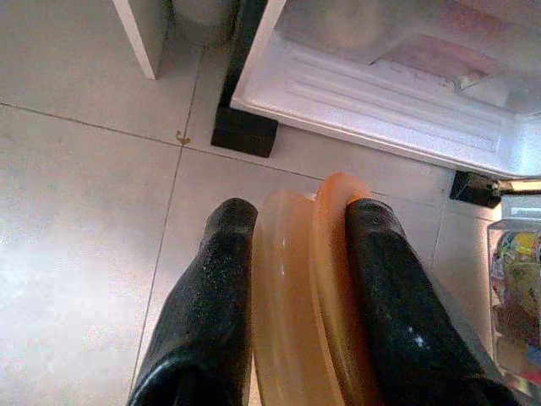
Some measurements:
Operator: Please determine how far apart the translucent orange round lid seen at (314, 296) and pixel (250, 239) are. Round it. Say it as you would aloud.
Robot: two centimetres
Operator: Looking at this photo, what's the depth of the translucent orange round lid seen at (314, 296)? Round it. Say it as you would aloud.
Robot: seven centimetres
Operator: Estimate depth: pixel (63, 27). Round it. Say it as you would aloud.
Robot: fifty-six centimetres
